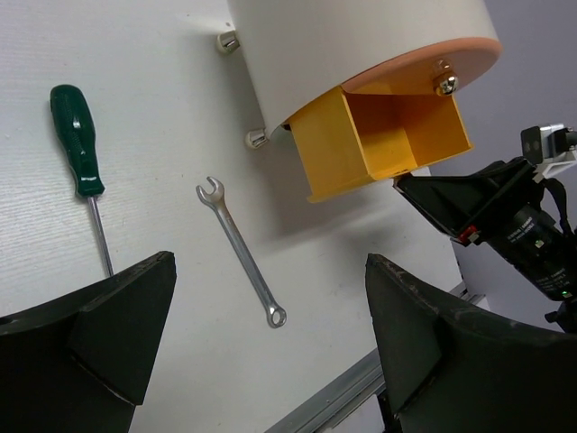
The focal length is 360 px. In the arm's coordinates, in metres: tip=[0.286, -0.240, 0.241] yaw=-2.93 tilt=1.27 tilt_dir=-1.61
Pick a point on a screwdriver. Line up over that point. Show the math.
Screwdriver: at (68, 107)
Going straight down, the gripper lands at: (120, 294)
Offset right in the picture ≈ -0.070 m
Offset up in the picture ≈ 0.150 m
Picture right, in the arm's axes = (cos(yaw), sin(yaw)) = (cos(-2.93), sin(-2.93)) = (-0.978, -0.210)
Picture up, in the arm's axes = (-sin(yaw), cos(yaw)) = (0.210, -0.978)
Move = offset right × picture right + offset up × picture up = -0.070 × (-0.978, -0.210) + 0.150 × (0.210, -0.978) = (0.100, -0.132) m
New position = tip + move = (0.286, -0.240) + (0.100, -0.132) = (0.386, -0.372) m
Length of the move = √(0.100² + (-0.132)²) = 0.166 m
Already lined up (within 0.02 m)? 0.166 ≥ 0.02, so no
